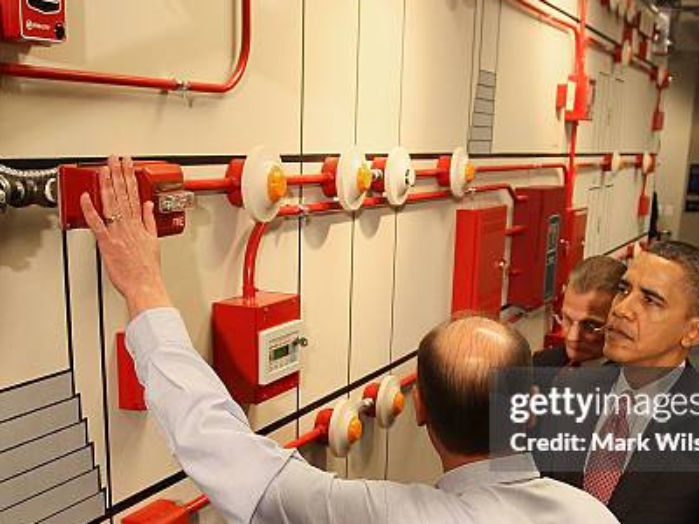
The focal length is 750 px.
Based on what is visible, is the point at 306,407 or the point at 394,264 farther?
the point at 394,264

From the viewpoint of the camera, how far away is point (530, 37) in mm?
3020

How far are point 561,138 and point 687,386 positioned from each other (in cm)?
217

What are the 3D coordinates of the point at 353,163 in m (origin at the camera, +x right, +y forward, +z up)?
(0.01, 1.82, 0.24)

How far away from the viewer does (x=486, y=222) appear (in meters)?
2.62

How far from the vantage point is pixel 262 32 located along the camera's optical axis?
156 cm

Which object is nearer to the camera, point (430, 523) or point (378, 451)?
point (430, 523)

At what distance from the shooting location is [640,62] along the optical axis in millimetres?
4958

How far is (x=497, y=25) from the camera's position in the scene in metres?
2.69

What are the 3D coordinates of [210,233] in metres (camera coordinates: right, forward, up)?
(-0.27, 1.48, 0.06)

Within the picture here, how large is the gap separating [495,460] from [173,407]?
0.48 meters

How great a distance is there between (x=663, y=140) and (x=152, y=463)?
342 inches

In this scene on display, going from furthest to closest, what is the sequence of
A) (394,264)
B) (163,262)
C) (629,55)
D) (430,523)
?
(629,55) → (394,264) → (163,262) → (430,523)

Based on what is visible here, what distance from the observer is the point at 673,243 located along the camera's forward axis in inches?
71.0

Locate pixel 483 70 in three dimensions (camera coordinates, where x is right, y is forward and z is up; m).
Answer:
(0.47, 2.63, 0.67)

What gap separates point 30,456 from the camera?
1165mm

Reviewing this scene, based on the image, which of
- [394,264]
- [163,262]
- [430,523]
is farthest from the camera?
[394,264]

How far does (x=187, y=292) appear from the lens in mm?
1441

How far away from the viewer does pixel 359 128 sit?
76.8 inches

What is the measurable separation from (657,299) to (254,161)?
0.97 metres

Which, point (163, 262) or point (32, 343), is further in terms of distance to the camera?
point (163, 262)

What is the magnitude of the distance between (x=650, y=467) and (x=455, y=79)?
143 centimetres

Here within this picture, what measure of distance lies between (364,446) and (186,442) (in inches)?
45.6
